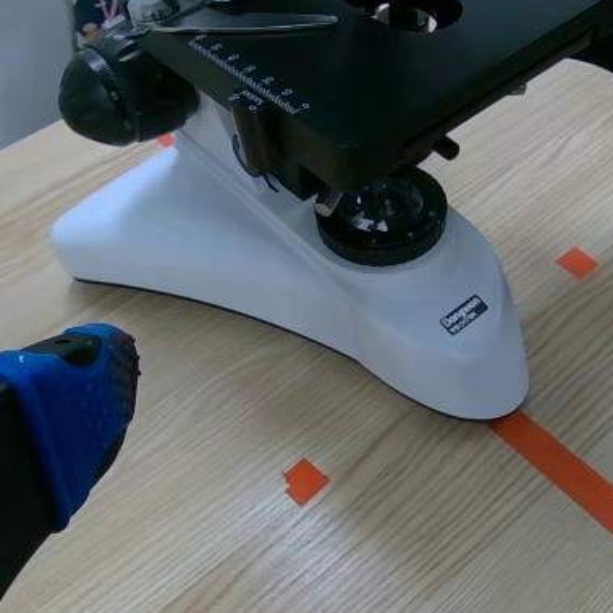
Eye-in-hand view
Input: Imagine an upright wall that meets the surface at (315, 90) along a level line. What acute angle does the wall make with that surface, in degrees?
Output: 87 degrees.
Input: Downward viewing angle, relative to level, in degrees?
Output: 50 degrees.
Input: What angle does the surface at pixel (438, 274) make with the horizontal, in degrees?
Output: 30 degrees.
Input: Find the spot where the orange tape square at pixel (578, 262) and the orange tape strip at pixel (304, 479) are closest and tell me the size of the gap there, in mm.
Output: 196 millimeters.
